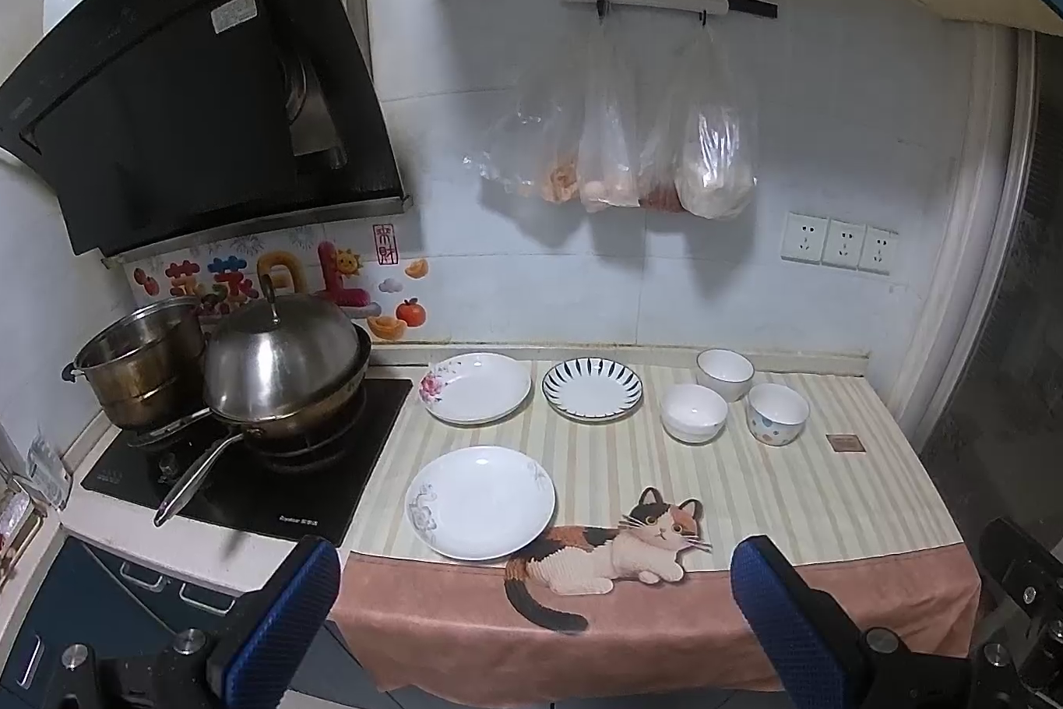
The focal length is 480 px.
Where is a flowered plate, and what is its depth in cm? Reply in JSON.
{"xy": [478, 386], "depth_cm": 88.6}
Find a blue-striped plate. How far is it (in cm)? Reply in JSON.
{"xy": [591, 390], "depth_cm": 86.6}
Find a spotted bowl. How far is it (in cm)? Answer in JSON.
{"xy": [778, 414], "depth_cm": 73.6}
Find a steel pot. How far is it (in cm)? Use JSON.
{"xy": [138, 369], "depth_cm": 62.8}
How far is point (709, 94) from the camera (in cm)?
54.4
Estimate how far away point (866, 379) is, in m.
0.880
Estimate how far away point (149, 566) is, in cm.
56.3
